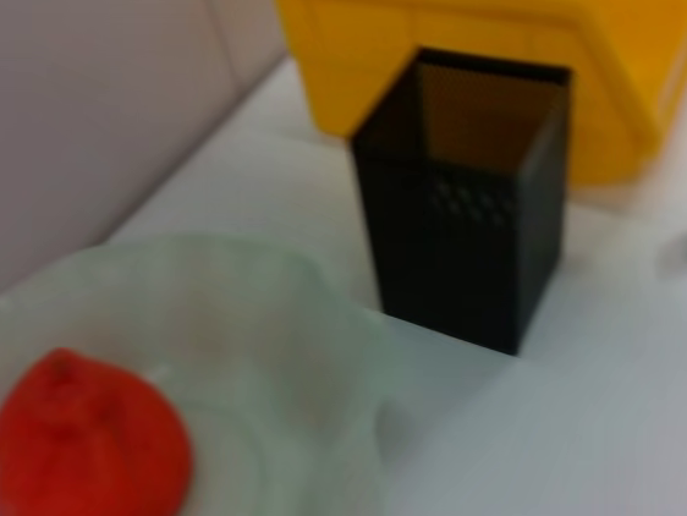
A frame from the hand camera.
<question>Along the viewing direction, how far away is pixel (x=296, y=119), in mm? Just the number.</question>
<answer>507</answer>
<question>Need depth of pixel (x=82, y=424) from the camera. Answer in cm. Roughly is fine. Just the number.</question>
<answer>28</answer>
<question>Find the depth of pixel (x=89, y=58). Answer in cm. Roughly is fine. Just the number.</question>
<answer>42</answer>
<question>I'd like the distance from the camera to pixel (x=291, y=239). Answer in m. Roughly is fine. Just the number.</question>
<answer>0.43</answer>
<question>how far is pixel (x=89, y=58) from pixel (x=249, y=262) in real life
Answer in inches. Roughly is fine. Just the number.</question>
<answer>6</answer>
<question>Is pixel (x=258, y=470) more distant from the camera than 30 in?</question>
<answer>No</answer>
